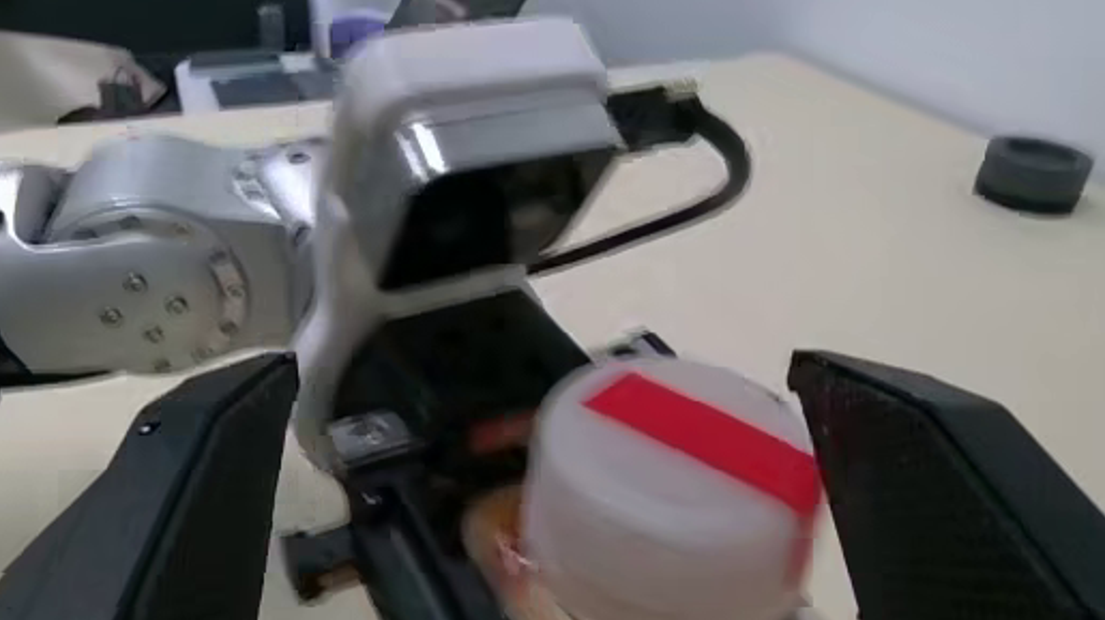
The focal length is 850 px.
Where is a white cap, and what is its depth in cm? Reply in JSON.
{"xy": [672, 475], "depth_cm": 10.8}
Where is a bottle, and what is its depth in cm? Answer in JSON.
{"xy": [644, 561], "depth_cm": 10.3}
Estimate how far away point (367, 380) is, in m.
0.184
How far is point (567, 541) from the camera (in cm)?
10.9
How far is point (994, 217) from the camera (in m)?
0.571
